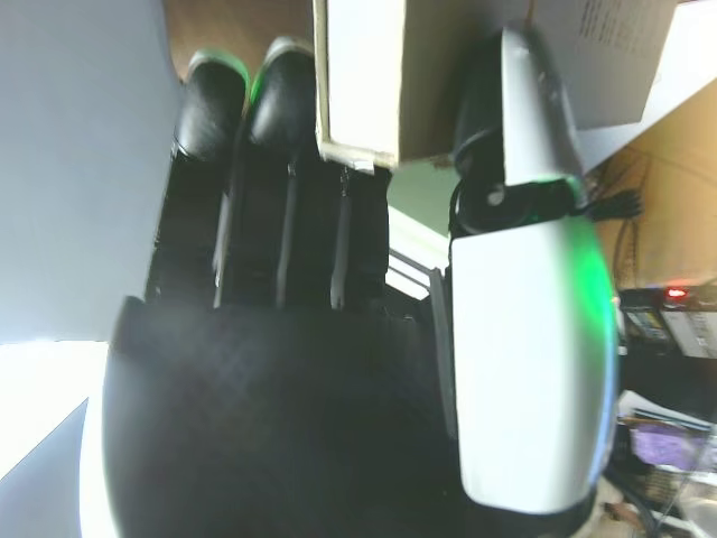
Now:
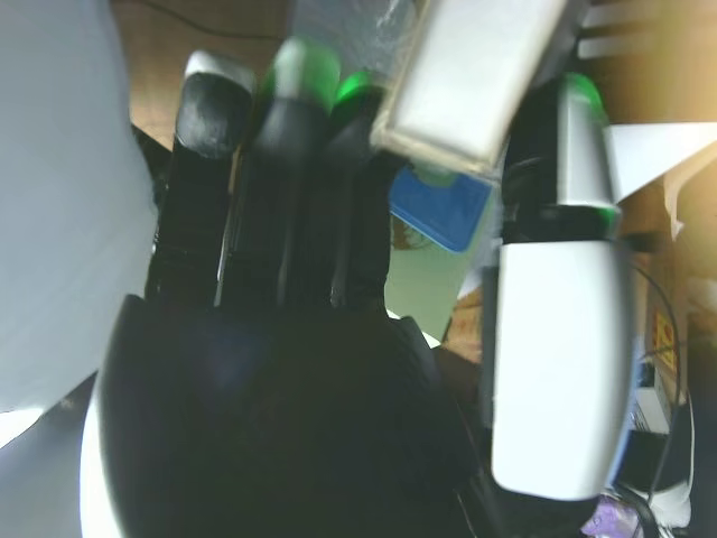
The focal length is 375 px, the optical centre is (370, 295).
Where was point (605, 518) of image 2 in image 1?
[670, 447]
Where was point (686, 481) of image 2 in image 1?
out of view
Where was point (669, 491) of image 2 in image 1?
out of view
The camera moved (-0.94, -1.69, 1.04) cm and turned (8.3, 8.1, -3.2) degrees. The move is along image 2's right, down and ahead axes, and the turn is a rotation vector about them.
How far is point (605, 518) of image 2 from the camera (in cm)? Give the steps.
Match in image 1: (670, 447)
Lens distortion: too large to triangulate
Depth by eye ≈ 98.3 cm
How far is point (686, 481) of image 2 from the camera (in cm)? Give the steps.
Match in image 1: out of view, so can't triangulate
Depth by eye ≈ 85.3 cm
